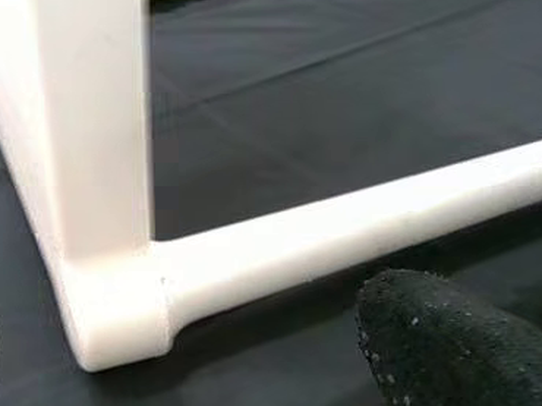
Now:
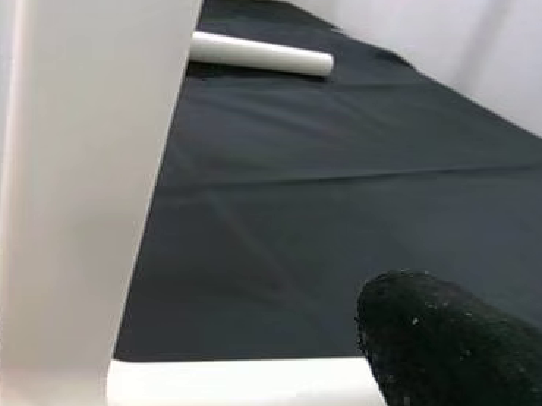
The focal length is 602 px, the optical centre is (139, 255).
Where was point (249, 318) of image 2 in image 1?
[260, 196]
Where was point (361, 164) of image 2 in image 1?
[332, 46]
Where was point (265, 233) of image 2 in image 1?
[258, 127]
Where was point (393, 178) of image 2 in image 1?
[364, 49]
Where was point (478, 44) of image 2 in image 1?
out of view
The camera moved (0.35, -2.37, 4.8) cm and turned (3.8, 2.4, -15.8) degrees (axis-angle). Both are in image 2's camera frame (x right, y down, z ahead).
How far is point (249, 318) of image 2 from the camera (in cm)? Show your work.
In image 1: (260, 196)
Lens distortion: small
Corrected for the turn = (260, 196) rotated by (-3.8, -2.4, 15.8) degrees = (240, 267)
Disparity in y = 267 - 318 = -51 px
Pixels from centre = 267 - 255 = 12 px
Depth = (focal length * move down - pixels from centre * move ahead) / disparity = (602 * (-2.37) - 12 * 4.8) / (-51) = (-1426.74 - 57.6) / (-51) = -1484.34 / (-51) = 29.1 cm
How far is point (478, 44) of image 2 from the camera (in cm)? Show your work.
In image 1: out of view, so can't triangulate
Depth by eye ~ 73.5 cm
